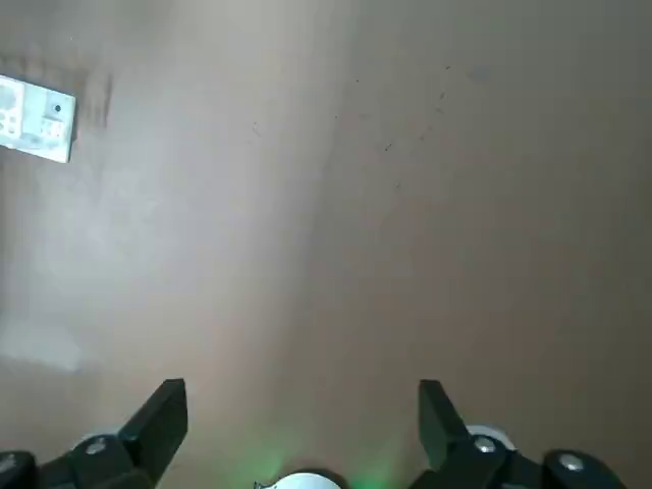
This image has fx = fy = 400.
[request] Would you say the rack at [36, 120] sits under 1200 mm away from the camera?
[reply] yes
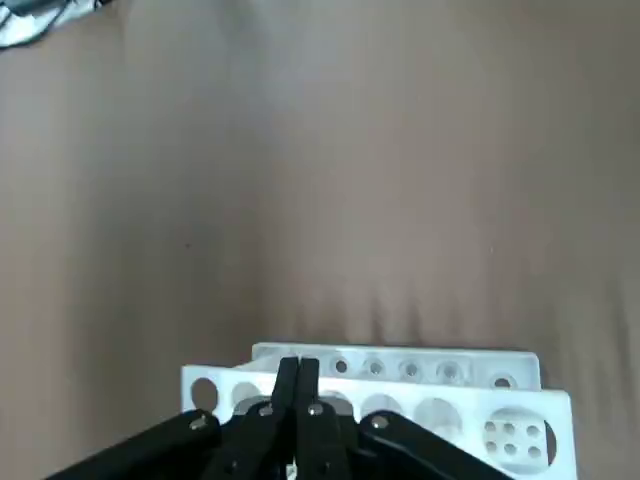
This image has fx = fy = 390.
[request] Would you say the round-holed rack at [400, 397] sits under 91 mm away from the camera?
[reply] no
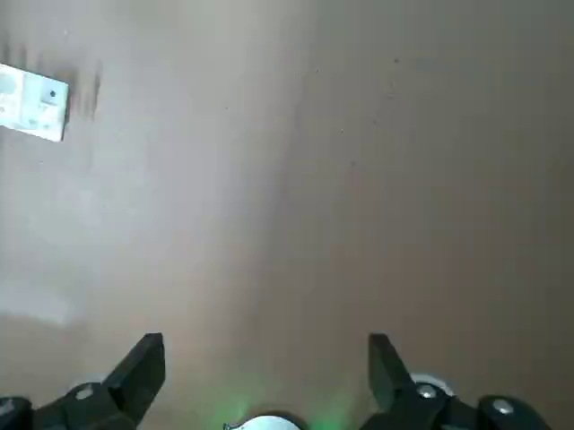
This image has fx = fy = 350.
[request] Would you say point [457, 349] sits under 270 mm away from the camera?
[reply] no
